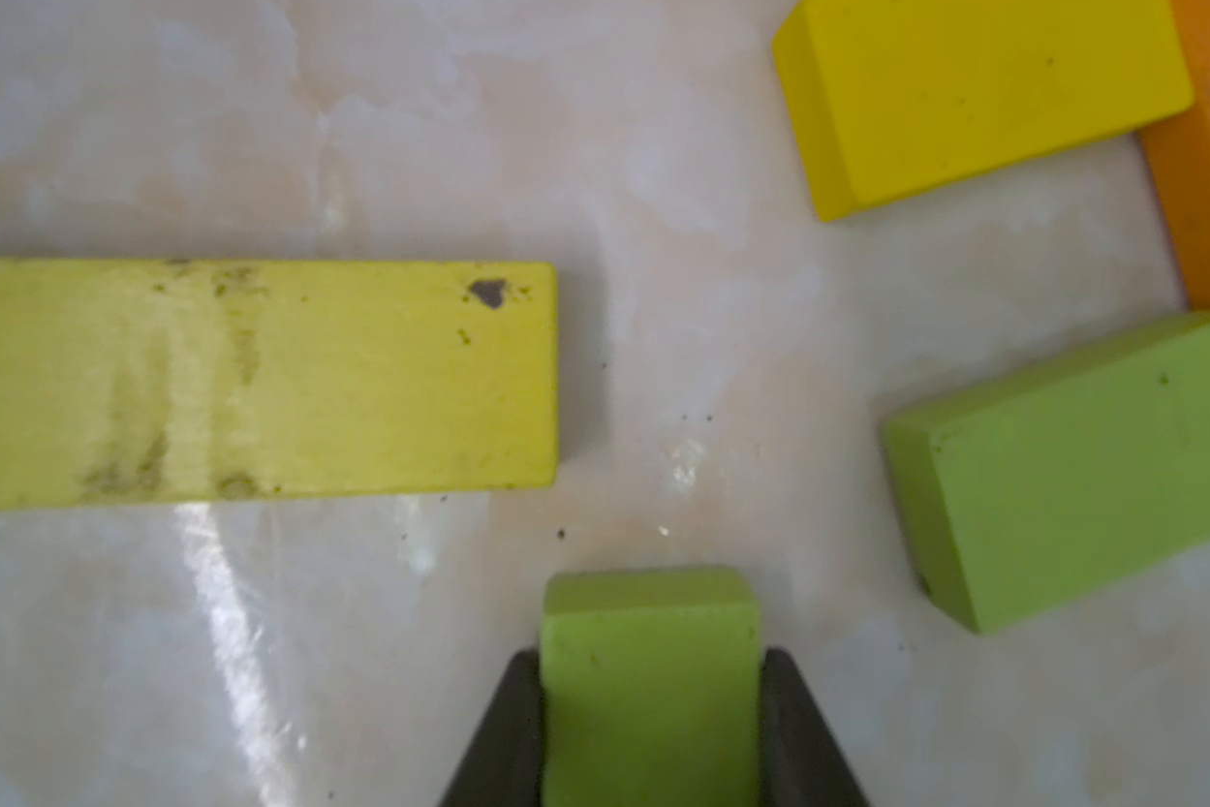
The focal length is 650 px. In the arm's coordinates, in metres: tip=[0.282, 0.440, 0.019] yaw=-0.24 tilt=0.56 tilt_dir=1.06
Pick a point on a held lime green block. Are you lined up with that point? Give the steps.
Held lime green block: pixel (650, 738)
Where the gripper would land: (673, 705)
Gap right in the image ≈ -0.006 m
Gap up in the image ≈ 0.002 m
Image right, in the arm's axes = (cos(yaw), sin(yaw)) = (cos(-0.24), sin(-0.24)) = (0.971, -0.238)
Image up, in the arm's axes = (-sin(yaw), cos(yaw)) = (0.238, 0.971)
Move = gap right × image right + gap up × image up = -0.006 × (0.971, -0.238) + 0.002 × (0.238, 0.971) = (-0.005, 0.003) m
Goal = tip + move = (0.282, 0.440) + (-0.005, 0.003) = (0.277, 0.443) m
Length of the move = √((-0.005)² + 0.003²) = 0.006 m
Lined up (within 0.02 m)? 0.006 < 0.02, so yes
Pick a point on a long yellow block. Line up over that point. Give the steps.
Long yellow block: pixel (167, 384)
Where the gripper would land: (673, 705)
Gap right in the image ≈ -0.065 m
Gap up in the image ≈ 0.044 m
Image right, in the arm's axes = (cos(yaw), sin(yaw)) = (cos(-0.24), sin(-0.24)) = (0.971, -0.238)
Image up, in the arm's axes = (-sin(yaw), cos(yaw)) = (0.238, 0.971)
Move = gap right × image right + gap up × image up = -0.065 × (0.971, -0.238) + 0.044 × (0.238, 0.971) = (-0.053, 0.058) m
Goal = tip + move = (0.282, 0.440) + (-0.053, 0.058) = (0.229, 0.498) m
Length of the move = √((-0.053)² + 0.058²) = 0.079 m
Lined up before the move (within 0.02 m)? 0.079 ≥ 0.02, so no
